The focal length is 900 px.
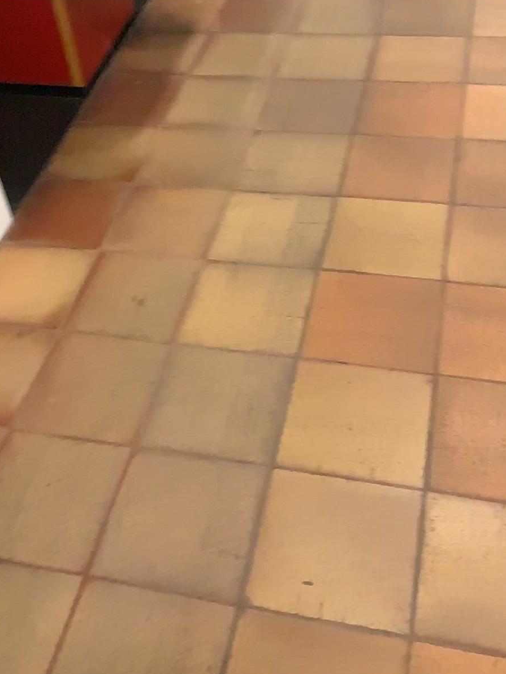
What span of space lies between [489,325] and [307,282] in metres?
0.37

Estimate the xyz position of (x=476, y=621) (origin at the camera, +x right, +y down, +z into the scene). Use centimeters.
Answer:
(32, 41, 136)

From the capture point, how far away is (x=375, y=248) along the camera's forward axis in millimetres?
1928

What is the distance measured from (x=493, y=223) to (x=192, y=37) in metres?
1.15

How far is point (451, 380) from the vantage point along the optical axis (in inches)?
65.8

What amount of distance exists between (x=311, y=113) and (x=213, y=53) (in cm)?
43

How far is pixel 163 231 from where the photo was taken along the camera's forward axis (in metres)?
2.03

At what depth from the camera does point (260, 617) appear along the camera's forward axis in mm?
1394

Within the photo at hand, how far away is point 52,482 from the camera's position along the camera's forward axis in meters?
1.58

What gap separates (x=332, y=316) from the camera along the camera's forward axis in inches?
70.8

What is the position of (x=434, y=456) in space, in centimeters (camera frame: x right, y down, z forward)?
(30, 20, 156)

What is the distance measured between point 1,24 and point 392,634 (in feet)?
6.01

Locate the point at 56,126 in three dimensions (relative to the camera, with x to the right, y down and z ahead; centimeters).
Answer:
(-52, -56, 236)

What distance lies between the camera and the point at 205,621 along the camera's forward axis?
1396 millimetres

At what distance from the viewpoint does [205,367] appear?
174 centimetres

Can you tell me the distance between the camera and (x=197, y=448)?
1.61m
